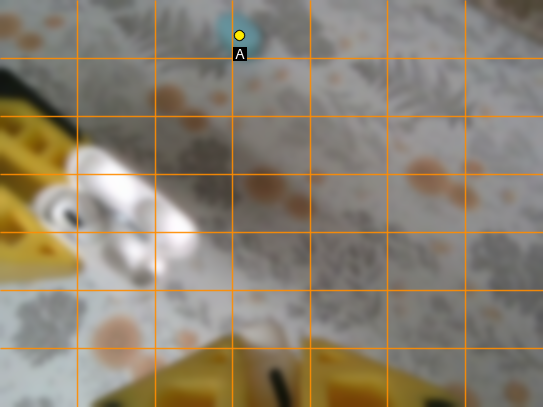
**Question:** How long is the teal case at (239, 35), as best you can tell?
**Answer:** 6.4 centimetres

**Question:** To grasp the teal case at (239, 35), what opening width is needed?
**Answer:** 4.5 centimetres

